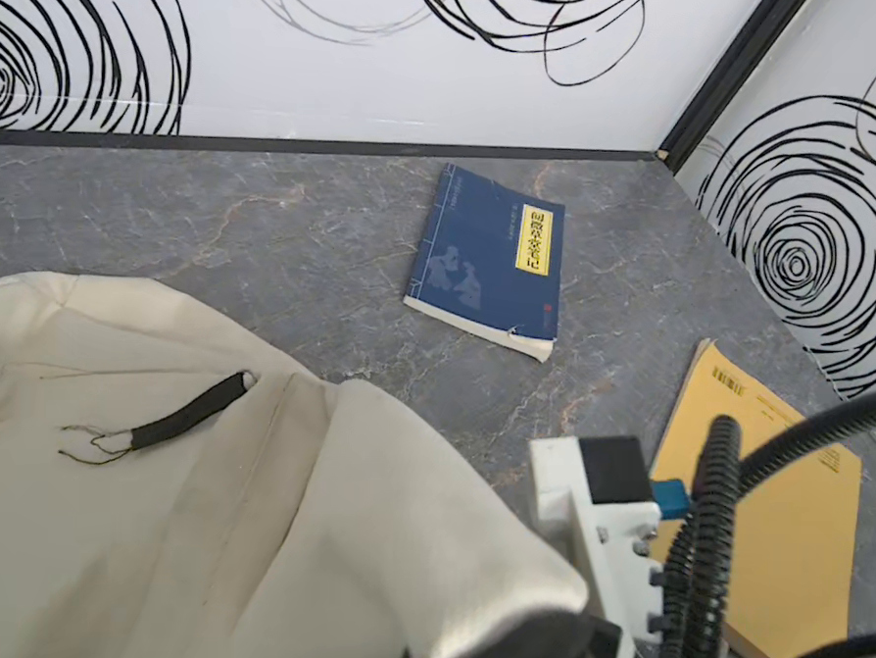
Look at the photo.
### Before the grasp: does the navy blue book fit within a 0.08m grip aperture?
no

